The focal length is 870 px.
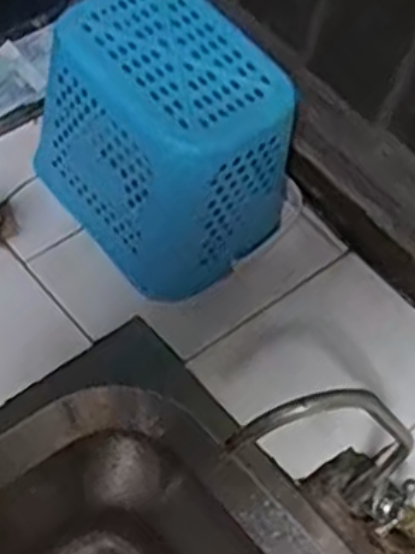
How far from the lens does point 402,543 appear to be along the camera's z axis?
1.931 feet

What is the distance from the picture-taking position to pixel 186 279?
704 mm

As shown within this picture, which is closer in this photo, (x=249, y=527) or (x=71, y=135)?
(x=249, y=527)

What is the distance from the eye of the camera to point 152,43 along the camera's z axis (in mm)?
650

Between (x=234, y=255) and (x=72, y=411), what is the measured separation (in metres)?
0.188

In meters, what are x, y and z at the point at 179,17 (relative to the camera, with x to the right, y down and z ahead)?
(-0.022, -0.185, 0.668)

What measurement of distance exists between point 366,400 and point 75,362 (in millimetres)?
287

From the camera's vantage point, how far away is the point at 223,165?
62.3 centimetres

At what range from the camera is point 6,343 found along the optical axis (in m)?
0.658

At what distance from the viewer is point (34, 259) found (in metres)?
0.704

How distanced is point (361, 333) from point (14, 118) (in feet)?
1.143

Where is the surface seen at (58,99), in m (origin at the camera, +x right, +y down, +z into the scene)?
(-0.113, -0.131, 0.675)

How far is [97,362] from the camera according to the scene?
2.175ft

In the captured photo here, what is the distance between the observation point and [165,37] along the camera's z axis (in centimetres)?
65.3

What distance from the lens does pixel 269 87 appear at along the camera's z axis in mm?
645

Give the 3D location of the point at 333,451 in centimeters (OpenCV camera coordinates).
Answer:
(9.4, 13.0, 64.3)

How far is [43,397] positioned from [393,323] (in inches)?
11.39

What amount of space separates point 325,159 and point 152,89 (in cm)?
17.6

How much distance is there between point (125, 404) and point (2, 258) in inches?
6.65
